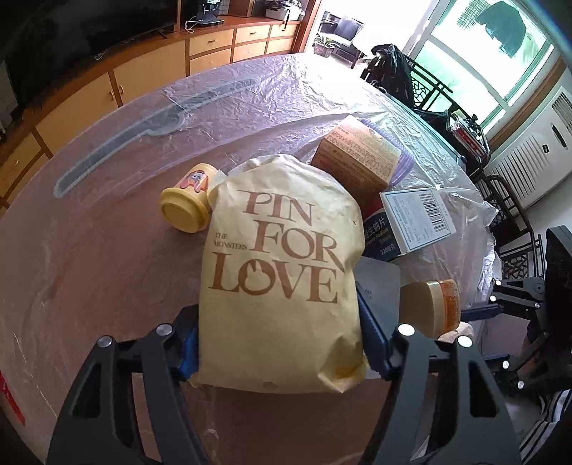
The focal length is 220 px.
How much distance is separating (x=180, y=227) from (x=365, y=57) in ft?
10.745

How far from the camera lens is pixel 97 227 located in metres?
0.123

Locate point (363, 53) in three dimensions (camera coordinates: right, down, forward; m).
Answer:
(1.011, -2.294, 1.950)

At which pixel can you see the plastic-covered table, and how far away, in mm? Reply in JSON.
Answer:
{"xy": [107, 250], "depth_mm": 120}

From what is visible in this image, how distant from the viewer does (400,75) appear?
1.311m

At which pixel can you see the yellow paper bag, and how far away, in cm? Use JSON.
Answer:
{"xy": [279, 272], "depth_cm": 8.2}

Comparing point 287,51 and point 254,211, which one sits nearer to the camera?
point 254,211

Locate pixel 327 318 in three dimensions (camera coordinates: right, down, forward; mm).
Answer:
(17, 32, 79)

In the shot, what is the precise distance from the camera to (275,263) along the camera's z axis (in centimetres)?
8.3

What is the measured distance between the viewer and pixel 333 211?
10.3cm

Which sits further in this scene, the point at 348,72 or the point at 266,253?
the point at 348,72

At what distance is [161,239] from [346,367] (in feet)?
0.440

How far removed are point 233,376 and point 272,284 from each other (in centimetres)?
3.9

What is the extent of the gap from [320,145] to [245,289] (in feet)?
0.383

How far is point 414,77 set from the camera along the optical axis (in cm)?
142.5

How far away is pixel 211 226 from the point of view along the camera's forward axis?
8.8cm

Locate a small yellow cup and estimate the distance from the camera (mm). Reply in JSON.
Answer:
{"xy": [186, 211], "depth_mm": 115}

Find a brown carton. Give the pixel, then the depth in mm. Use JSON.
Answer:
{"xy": [358, 157], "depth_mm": 141}

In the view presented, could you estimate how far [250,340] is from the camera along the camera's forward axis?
7.2 cm

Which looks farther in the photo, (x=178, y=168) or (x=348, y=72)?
(x=348, y=72)

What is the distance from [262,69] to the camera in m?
0.257
